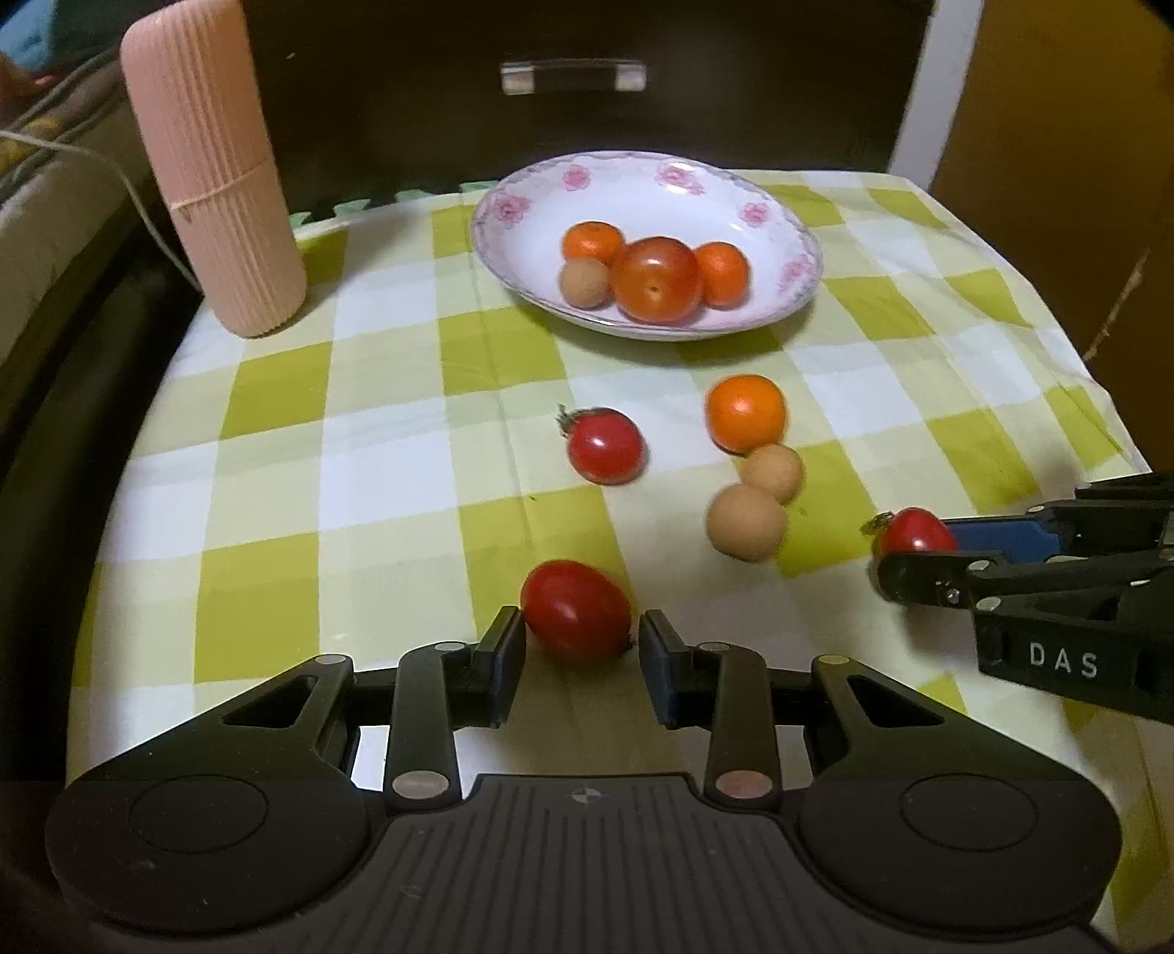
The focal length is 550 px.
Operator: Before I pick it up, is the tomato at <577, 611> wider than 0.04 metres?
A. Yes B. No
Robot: B
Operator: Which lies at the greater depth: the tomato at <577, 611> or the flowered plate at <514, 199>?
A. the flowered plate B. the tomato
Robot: A
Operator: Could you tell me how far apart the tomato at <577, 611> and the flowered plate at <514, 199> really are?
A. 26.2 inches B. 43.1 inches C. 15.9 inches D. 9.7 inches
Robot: D
